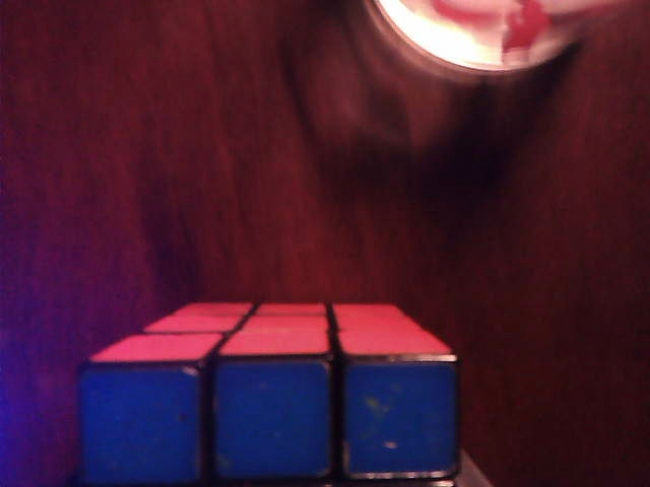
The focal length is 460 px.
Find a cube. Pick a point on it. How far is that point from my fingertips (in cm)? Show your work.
Where the fingertips would meet: at (287, 421), depth: about 9.6 cm
Cube: at (143, 388), depth: about 6.9 cm
Ahead = object depth - fingertip depth = 6.9 - 9.6 = -2.7 cm
Right of the fingertips: about -1.9 cm
Down from the fingertips: about -1.5 cm
Total distance = sqrt(ahead^2 + right^2 + down^2) = sqrt((-2.7)^2 + (-1.9)^2 + (-1.5)^2) = 3.6 cm
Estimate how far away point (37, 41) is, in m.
0.13
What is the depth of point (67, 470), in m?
0.13
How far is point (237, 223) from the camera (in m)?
0.13
